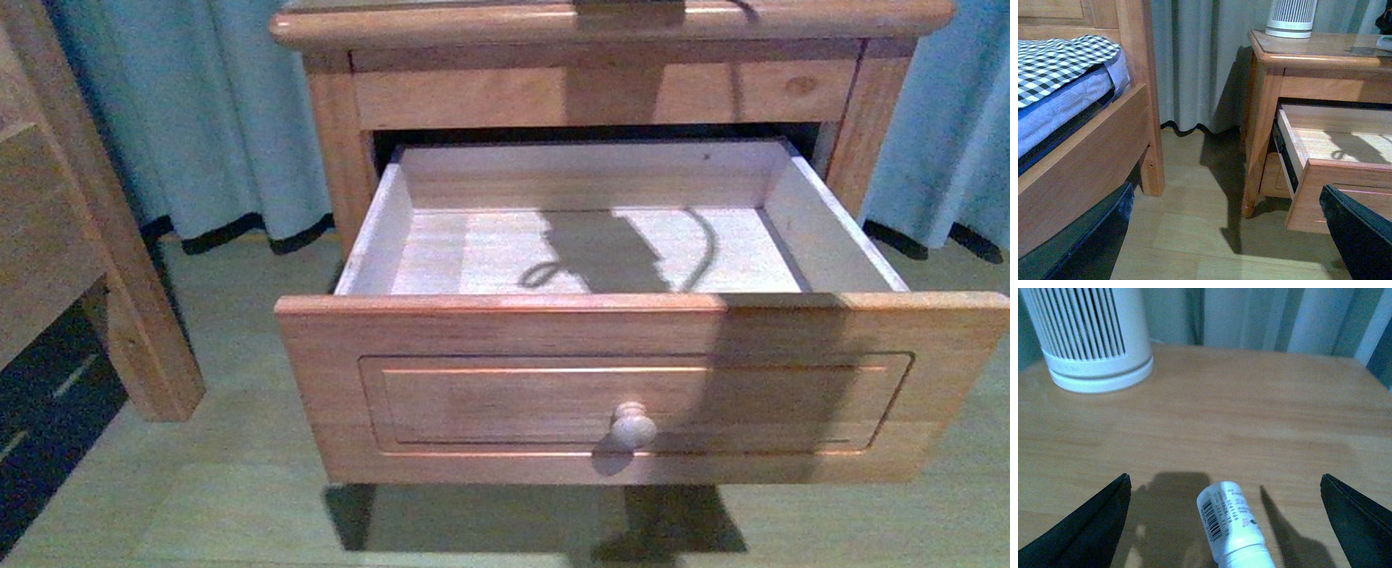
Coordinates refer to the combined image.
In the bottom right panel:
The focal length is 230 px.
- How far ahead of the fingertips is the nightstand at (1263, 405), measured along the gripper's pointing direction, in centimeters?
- Close to 16 centimeters.
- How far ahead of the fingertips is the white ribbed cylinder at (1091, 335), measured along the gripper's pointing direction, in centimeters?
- Close to 16 centimeters.
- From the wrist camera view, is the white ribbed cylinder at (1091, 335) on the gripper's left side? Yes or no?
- Yes.
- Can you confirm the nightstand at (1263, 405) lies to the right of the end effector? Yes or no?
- Yes.
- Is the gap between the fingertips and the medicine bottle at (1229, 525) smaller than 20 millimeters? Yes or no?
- No.
